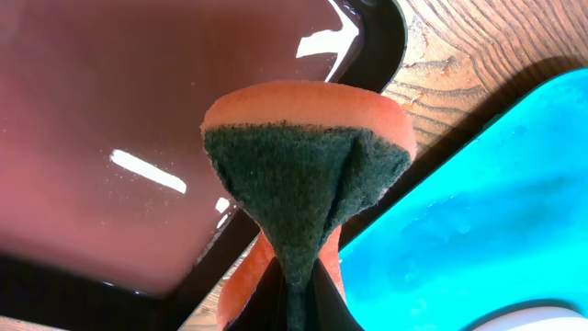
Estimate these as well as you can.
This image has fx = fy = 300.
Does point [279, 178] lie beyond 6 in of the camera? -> no
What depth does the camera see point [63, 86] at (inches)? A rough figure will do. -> 6 in, roughly.
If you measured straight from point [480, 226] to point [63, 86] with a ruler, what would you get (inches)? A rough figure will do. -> Somewhere around 12 in.
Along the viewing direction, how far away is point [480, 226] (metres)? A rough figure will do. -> 0.25 m from the camera.
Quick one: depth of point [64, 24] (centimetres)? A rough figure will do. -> Point [64, 24] sits about 14 cm away.
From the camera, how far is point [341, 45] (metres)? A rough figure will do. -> Estimated at 0.16 m.
